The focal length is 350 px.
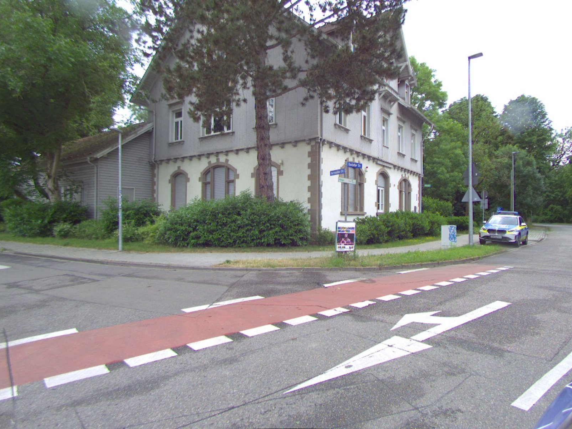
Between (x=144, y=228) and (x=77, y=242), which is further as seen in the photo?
(x=77, y=242)

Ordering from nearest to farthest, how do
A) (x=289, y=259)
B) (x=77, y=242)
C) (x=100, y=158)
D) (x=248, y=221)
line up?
(x=289, y=259), (x=248, y=221), (x=77, y=242), (x=100, y=158)

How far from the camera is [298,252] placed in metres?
12.9

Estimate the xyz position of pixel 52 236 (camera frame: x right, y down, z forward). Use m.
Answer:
(-12.83, 1.13, 19.75)

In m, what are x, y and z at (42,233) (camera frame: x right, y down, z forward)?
(-13.28, 1.00, 19.60)

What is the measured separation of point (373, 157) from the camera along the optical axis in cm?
2113

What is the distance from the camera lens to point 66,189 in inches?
854

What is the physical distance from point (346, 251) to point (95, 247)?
34.8 ft

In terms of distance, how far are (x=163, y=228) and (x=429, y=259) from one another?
10.1 m

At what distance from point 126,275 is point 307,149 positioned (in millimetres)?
9984

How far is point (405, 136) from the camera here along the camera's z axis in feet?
84.1

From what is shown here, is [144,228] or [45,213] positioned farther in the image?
[45,213]

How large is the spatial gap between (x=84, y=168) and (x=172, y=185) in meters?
5.41

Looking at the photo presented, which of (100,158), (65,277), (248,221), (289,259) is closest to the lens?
(65,277)

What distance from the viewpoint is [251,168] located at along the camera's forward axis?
18.7 meters

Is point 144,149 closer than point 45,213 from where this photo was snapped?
No

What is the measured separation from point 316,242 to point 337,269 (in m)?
4.92

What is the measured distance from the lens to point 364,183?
20312 mm

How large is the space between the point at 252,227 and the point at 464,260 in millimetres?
7597

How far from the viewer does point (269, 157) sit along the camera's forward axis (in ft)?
58.7

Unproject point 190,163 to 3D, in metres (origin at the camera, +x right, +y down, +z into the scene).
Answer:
(-5.77, -2.97, 21.62)

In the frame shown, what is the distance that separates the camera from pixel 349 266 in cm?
1019

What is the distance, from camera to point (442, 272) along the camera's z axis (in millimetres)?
9202
